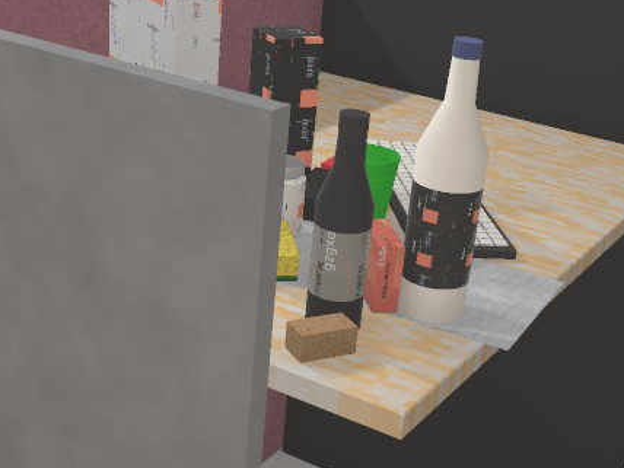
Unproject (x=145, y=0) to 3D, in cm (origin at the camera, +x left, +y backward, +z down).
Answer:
(19.4, -128.8, -27.2)

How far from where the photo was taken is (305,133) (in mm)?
1499

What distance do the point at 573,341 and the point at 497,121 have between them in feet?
1.478

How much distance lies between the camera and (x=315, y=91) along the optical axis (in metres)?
1.481

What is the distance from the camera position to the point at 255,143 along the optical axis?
25.82 inches

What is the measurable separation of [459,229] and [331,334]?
0.603ft

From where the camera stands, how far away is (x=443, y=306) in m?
1.175

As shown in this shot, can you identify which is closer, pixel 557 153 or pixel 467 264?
pixel 467 264

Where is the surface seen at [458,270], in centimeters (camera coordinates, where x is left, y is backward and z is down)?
(-15.7, -116.4, 3.9)

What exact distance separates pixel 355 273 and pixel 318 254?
0.042 m

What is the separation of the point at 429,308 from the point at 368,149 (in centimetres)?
31.6

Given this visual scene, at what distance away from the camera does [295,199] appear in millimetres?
1338

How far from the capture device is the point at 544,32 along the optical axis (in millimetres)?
1933

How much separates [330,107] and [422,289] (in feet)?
2.771

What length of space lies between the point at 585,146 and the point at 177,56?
898 mm

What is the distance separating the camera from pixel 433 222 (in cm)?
114.1

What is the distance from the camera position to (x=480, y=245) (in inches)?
53.75

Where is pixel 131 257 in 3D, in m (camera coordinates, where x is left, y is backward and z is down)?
(0.121, -0.737, 0.016)

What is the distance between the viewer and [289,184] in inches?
52.20
